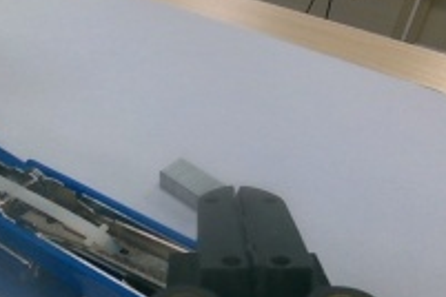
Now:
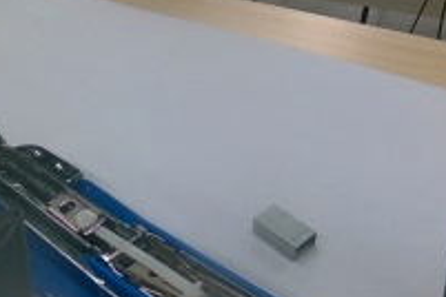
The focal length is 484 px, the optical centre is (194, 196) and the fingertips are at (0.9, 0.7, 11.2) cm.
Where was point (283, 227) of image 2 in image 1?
[192, 180]
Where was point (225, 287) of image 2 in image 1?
[134, 228]
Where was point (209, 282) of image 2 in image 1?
[117, 225]
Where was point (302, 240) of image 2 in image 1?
[211, 193]
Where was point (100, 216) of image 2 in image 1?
out of view
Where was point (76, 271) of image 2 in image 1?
out of view
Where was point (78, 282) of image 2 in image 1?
out of view
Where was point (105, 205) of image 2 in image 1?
out of view
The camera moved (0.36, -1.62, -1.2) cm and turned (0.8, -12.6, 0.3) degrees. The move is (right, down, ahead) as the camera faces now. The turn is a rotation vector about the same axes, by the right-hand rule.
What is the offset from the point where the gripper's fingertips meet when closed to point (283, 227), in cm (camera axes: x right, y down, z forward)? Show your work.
Match in image 1: (192, 180)
Lens distortion: small
Corrected for the turn = (192, 180) rotated by (-0.8, 12.6, -0.3) degrees = (300, 186)
Parallax in y = 186 − 227 = -41 px
Pixels from centre = 186 − 196 = -10 px
Depth = (focal length × move down − pixels from centre × move ahead) ÷ parallax = (484 × (-1.62) − (-10) × (-1.2)) ÷ (-41) = (-784.08 − 12) ÷ (-41) = -796.08 ÷ (-41) = 19.4 cm
Right of the camera = (x − centre x) × depth ÷ focal length = (283 − 194) × 19.4 ÷ 484 = 3.6 cm
Down from the camera = (y − centre y) × depth ÷ focal length = (227 − 196) × 19.4 ÷ 484 = 1.2 cm
From the fingertips = (right, down, depth) − fingertips = (3.6, 1.2, 19.4) − (0.9, 0.7, 11.2) = (2.7, 0.5, 8.2) cm
Between the fingers? no
